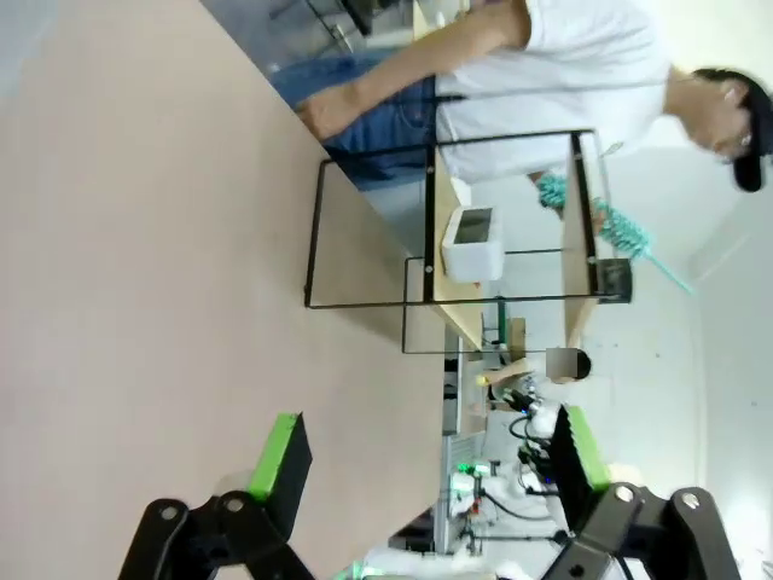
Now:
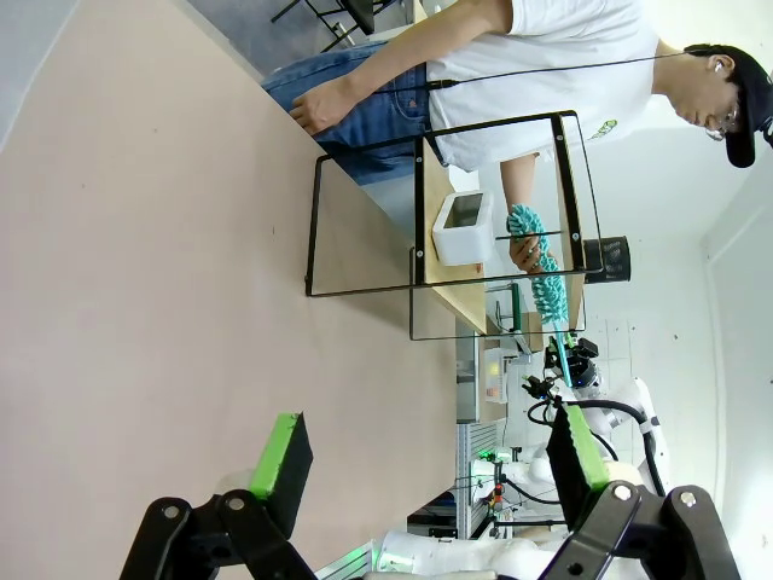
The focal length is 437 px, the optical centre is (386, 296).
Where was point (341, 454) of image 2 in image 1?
[332, 472]
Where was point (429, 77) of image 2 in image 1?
[438, 90]
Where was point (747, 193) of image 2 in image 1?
[739, 215]
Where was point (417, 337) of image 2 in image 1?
[408, 351]
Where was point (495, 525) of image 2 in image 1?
[472, 539]
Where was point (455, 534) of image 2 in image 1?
[433, 548]
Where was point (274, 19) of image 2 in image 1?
[273, 16]
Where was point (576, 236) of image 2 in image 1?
[593, 259]
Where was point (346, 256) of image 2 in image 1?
[344, 266]
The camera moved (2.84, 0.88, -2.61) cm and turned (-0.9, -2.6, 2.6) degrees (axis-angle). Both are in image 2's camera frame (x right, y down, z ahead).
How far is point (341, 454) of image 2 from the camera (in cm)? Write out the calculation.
In image 1: (332, 472)
Lens distortion: too large to triangulate
Depth ≈ 60.0 cm
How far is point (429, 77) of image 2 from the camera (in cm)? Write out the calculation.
In image 1: (438, 90)
Lens distortion: too large to triangulate
Depth ≈ 69.1 cm
